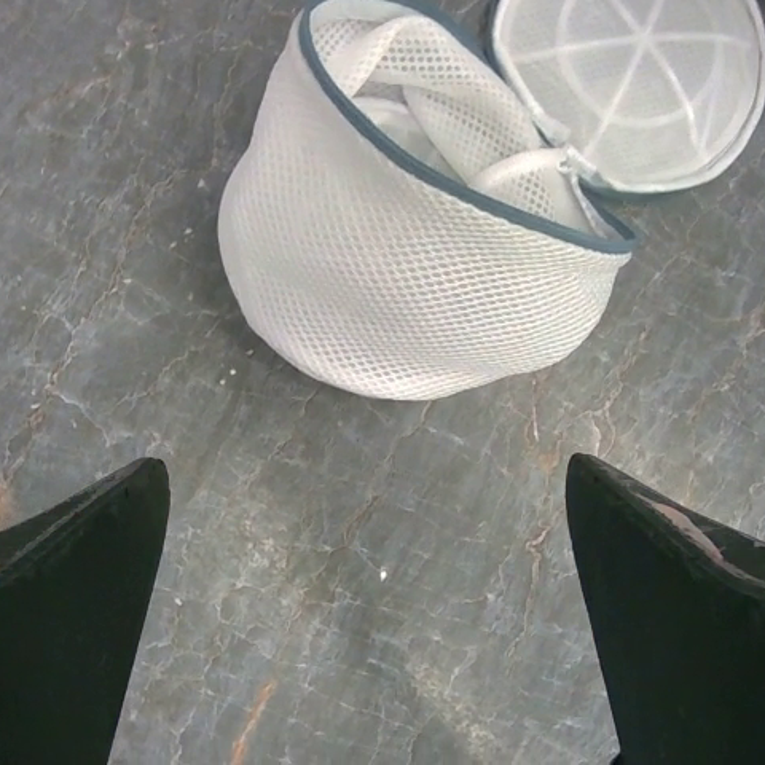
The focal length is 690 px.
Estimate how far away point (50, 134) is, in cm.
35.7
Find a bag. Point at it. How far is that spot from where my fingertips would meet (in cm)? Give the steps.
Where the fingertips would meet: at (363, 471), depth: about 14.9 cm
Bag: at (424, 254), depth: about 24.4 cm
Ahead = object depth - fingertip depth = 24.4 - 14.9 = 9.5 cm
Right of the fingertips: about 2.0 cm
Down from the fingertips: about -6.5 cm
Straight-line distance = sqrt(ahead^2 + right^2 + down^2) = sqrt(9.5^2 + 2.0^2 + (-6.5)^2) = 11.7 cm
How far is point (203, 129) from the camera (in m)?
0.363
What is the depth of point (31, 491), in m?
0.351
